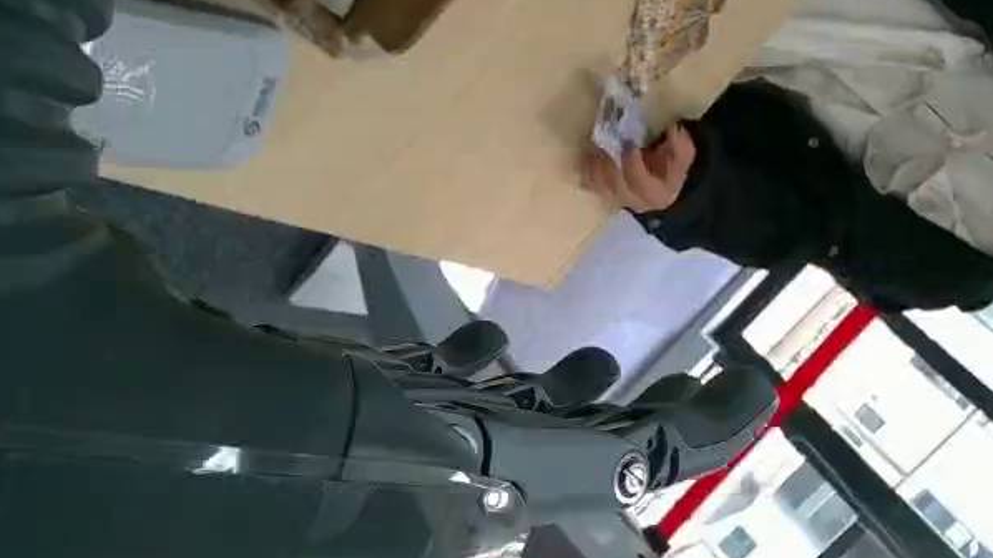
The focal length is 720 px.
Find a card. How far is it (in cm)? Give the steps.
Location: (618, 133)
Edges: (613, 157), (630, 91)
Span in pixels = sqrt((630 - 613)^2 + (157 - 91)^2) = 68 px
Real span: about 5.7 cm
Depth = focal length * real span / span in pixels = 720 * 5.7 / 68 = 60.4 cm
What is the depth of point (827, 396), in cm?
347.1
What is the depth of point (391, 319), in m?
1.494
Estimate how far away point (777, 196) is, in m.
0.775
